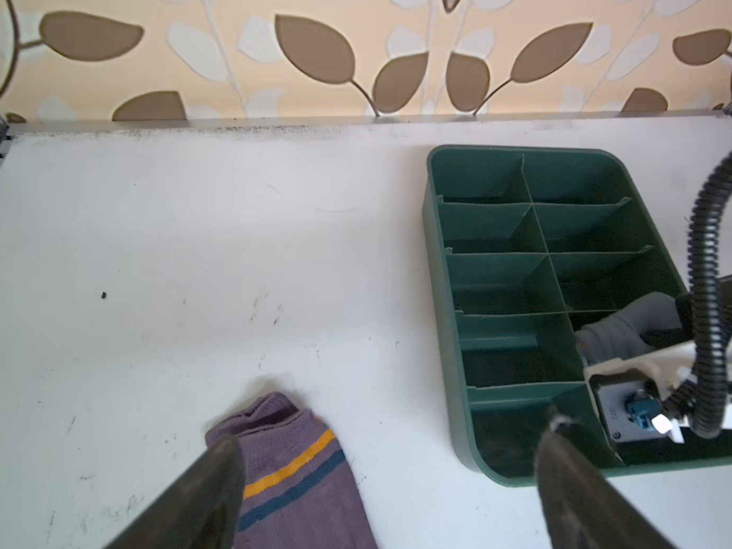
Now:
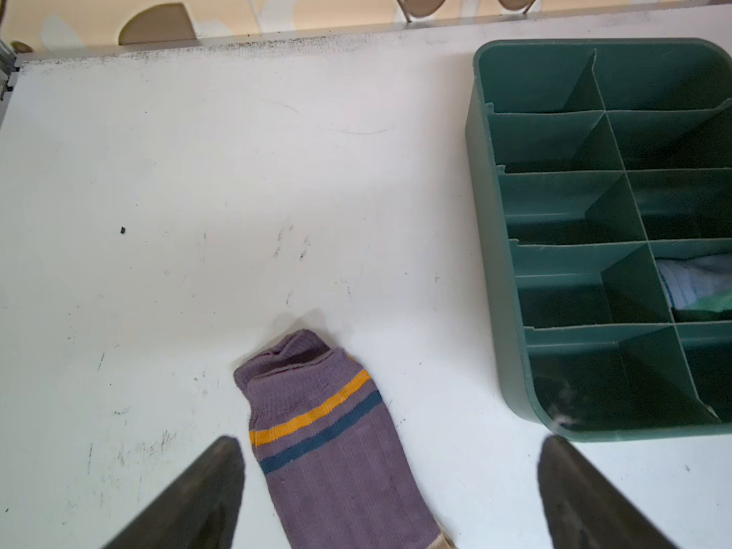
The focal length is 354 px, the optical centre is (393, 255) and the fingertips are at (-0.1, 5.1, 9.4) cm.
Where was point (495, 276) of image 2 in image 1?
[445, 341]
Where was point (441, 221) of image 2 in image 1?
[401, 291]
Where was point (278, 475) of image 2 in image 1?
[244, 536]
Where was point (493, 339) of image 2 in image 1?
[446, 398]
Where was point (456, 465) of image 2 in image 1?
[412, 520]
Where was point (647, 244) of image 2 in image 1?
[566, 314]
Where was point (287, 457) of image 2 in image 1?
[254, 517]
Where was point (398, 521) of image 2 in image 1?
out of view
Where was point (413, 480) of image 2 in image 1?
[372, 536]
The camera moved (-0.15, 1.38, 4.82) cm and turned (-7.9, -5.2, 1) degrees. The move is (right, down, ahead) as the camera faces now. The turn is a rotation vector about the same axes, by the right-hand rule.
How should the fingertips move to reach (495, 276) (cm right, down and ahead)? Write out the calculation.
Same point in image 1: (445, 341)
Lens distortion: small
Corrected for the turn = (445, 341) rotated by (7.9, 5.2, -1) degrees = (478, 291)
Parallax in x = 478 - 495 = -17 px
Pixels from centre = 478 - 393 = 85 px
Depth = (focal length · move right - pixels from centre · move ahead) / parallax = (354 · (-0.15) - 85 · 4.82) / (-17) = (-53.1 - 409.7) / (-17) = -462.8 / (-17) = 27.2 cm
Right of the camera = (x - centre x) · depth / focal length = (495 - 393) · 27.2 / 354 = 7.8 cm
Down from the camera = (y - centre y) · depth / focal length = (276 - 255) · 27.2 / 354 = 1.6 cm
Offset = (right, down, depth) - fingertips = (7.8, 1.6, 27.2) - (-0.1, 5.1, 9.4) = (7.9, -3.5, 17.8) cm
Between the fingers? no
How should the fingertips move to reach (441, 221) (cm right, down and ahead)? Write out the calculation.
Same point in image 1: (401, 291)
Lens distortion: small, but non-square pixels can throw off triangulation
Depth by eye ≈ 34.7 cm
Right of the camera ≈ 4.8 cm
Down from the camera ≈ -3.1 cm
Offset = (right, down, depth) - fingertips = (4.8, -3.1, 34.7) - (-0.1, 5.1, 9.4) = (4.9, -8.2, 25.3) cm
Between the fingers? no
